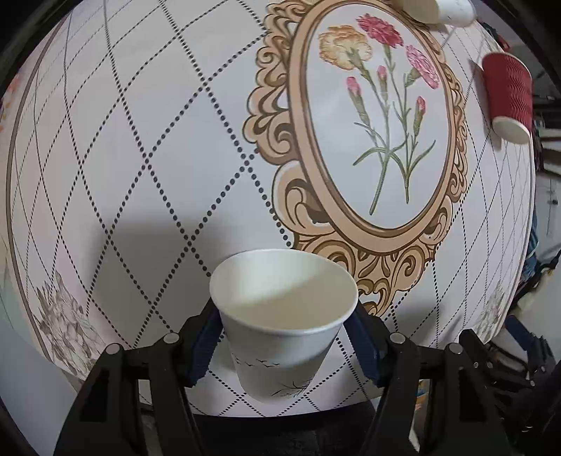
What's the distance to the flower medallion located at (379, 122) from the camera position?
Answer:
4.3 in.
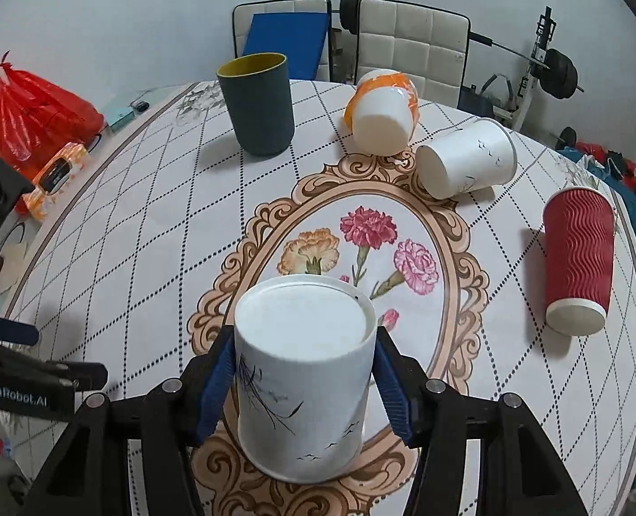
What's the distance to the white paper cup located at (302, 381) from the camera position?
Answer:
3.4 in.
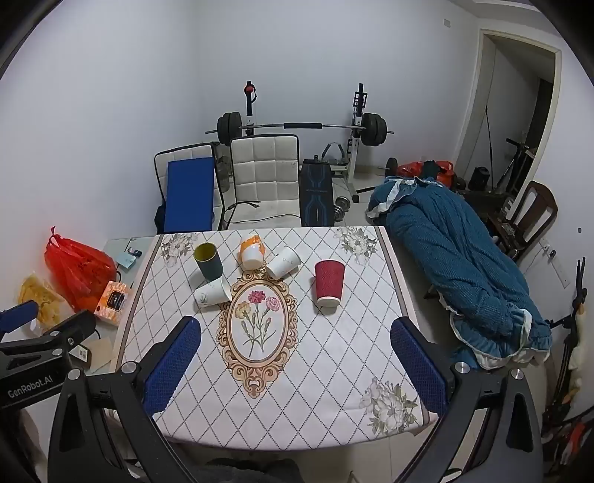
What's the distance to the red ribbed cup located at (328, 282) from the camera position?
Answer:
23.3 in.
